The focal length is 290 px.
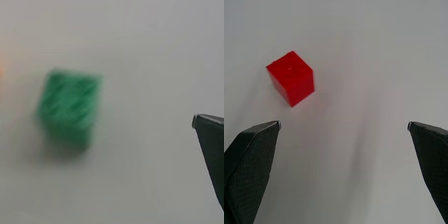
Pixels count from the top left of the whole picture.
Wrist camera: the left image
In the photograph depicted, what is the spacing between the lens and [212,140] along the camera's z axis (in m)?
0.095

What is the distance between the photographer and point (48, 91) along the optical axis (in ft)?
0.528

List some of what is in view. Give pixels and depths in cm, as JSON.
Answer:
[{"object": "green cube", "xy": [70, 106], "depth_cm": 15.6}]

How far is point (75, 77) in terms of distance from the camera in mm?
164

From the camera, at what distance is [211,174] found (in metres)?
0.097

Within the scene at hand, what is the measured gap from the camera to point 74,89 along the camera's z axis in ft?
0.528

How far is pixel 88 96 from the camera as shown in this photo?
0.159m
